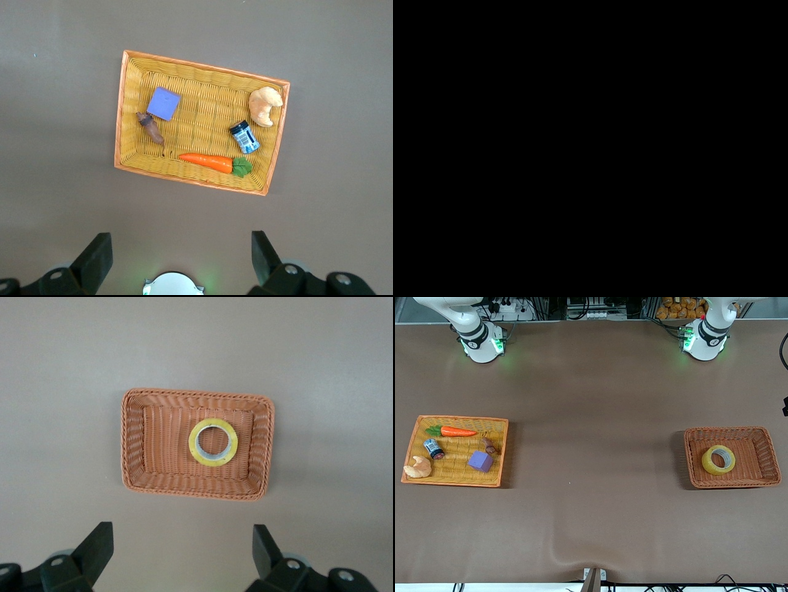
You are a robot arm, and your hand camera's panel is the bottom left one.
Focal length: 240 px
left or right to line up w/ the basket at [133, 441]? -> left
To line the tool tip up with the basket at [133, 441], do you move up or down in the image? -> up
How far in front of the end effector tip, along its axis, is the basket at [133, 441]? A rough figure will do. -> 42 cm
